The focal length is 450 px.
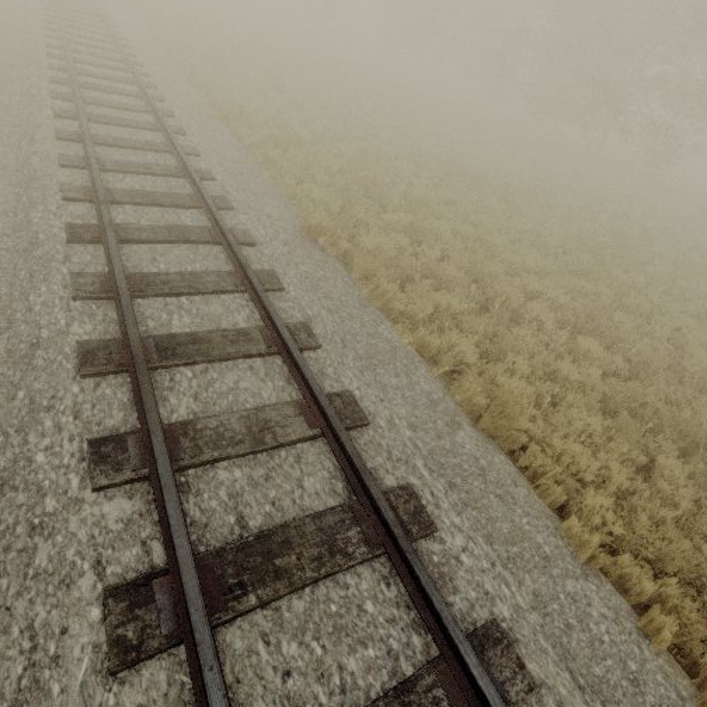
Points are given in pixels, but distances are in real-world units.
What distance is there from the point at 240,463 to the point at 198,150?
7903 millimetres

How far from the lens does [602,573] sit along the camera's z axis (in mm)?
4838

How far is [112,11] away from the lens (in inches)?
778

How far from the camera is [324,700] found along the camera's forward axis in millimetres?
2929

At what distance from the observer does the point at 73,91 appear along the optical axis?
9.77 metres

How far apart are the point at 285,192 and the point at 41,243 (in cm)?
537

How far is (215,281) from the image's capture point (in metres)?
5.84

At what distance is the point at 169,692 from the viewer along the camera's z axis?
2.76m

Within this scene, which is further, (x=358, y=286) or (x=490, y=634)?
(x=358, y=286)

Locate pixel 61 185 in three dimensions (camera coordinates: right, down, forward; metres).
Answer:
(-4.35, -2.51, 6.58)

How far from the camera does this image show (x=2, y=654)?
278cm

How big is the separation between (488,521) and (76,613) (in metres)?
3.39

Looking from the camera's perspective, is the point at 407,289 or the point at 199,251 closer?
the point at 199,251

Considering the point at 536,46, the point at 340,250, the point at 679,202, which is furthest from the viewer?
the point at 536,46

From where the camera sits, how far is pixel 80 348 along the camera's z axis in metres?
4.38

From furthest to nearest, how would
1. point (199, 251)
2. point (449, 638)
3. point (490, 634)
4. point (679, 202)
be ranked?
point (679, 202) → point (199, 251) → point (490, 634) → point (449, 638)

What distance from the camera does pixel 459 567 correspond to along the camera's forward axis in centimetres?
385

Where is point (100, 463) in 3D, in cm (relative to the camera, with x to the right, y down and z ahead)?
(-196, 84, 359)

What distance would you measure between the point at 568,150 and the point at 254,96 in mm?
21836

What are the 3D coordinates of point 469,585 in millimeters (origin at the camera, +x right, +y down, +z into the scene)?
(937, 1853, 3752)

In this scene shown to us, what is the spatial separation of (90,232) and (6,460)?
11.3ft

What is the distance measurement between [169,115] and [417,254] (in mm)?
6876
